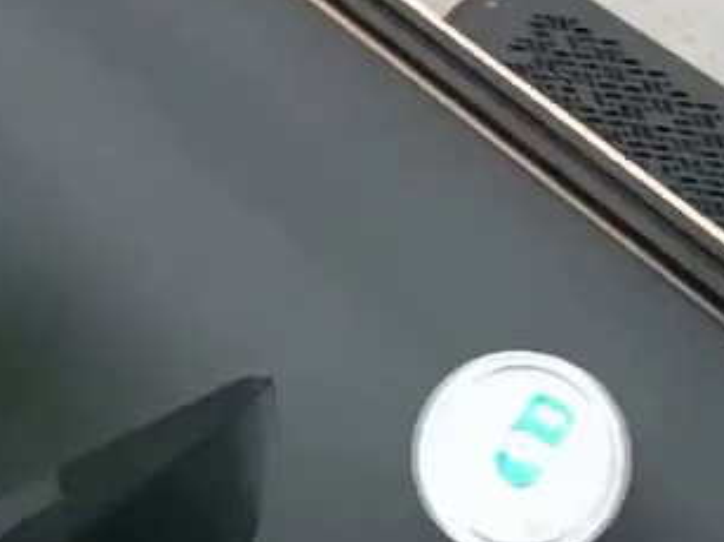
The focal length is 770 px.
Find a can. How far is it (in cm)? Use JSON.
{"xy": [517, 439], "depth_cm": 19.4}
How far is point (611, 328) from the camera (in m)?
0.339
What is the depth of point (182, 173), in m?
0.378
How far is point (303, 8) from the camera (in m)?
0.402
